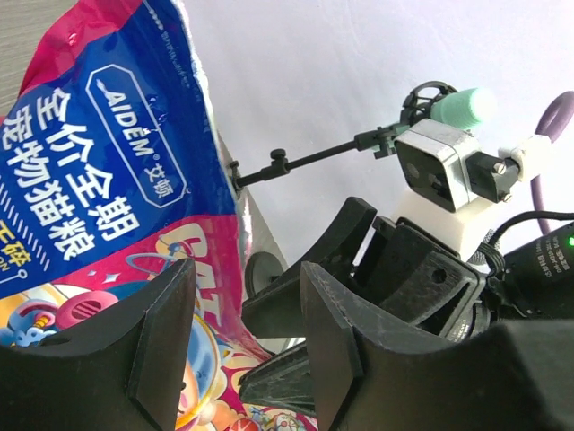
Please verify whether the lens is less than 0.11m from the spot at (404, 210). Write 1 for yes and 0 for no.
0
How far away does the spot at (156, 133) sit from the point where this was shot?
~17.4cm
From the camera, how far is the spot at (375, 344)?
~6.4cm
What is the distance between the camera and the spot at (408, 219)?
~23.4cm
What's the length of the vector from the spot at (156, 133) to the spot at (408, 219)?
~14.9cm
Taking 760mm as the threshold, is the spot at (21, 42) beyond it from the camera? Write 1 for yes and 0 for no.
0
